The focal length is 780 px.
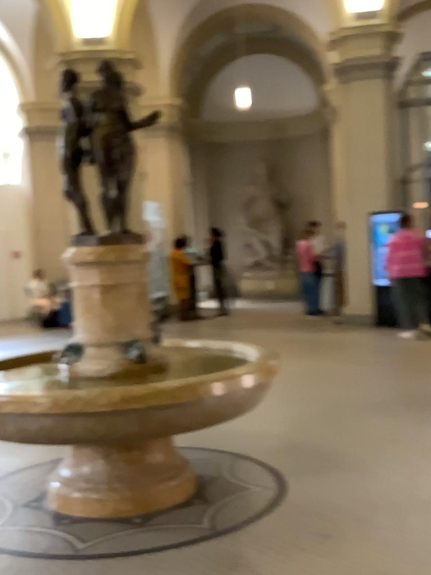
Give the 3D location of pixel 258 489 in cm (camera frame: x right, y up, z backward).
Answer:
(25, -117, -447)

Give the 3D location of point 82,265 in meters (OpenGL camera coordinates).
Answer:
(-0.76, 0.12, -4.43)

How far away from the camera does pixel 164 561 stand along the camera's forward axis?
359 centimetres

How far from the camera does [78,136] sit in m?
4.44

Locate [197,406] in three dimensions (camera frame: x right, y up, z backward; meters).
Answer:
(-0.09, -0.59, -3.83)

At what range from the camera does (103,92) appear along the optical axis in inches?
179

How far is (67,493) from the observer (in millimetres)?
4282

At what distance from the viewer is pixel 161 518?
4128 millimetres

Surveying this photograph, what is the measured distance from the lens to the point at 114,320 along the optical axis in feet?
14.6

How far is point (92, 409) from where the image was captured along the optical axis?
368 cm

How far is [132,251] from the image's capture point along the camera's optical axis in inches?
177

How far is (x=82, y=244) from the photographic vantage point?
4.44 meters
